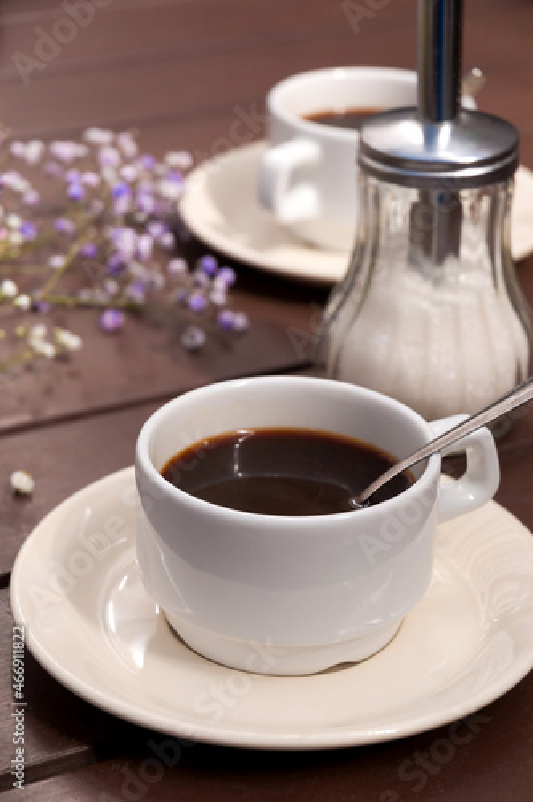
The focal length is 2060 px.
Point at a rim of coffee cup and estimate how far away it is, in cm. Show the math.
Location: (241, 514)
Edges: (135, 449), (440, 459)
Apparent size = sqrt((440 - 135)^2 + (459 - 449)^2) = 305 px
Physical size: about 8.6 cm
Depth = focal length * physical size / apparent size = 2060 * 8.6 / 305 = 58.1 cm
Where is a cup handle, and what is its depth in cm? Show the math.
Location: (472, 473)
Edges: (464, 512), (467, 416)
Apparent size = sqrt((467 - 464)^2 + (512 - 416)^2) = 96 px
Physical size: about 2.9 cm
Depth = focal length * physical size / apparent size = 2060 * 2.9 / 96 = 62.2 cm
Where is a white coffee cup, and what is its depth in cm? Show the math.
Location: (296, 557)
Edges: (142, 570), (498, 480)
Apparent size = sqrt((498 - 142)^2 + (570 - 480)^2) = 367 px
Physical size: about 10.2 cm
Depth = focal length * physical size / apparent size = 2060 * 10.2 / 367 = 57.3 cm
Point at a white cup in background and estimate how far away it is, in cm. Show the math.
Location: (321, 148)
Edges: (291, 230), (353, 68)
Apparent size = sqrt((353 - 291)^2 + (230 - 68)^2) = 173 px
Physical size: about 7.1 cm
Depth = focal length * physical size / apparent size = 2060 * 7.1 / 173 = 84.5 cm
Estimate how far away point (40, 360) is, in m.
0.774
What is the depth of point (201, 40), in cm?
110.5
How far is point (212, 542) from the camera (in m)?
0.564
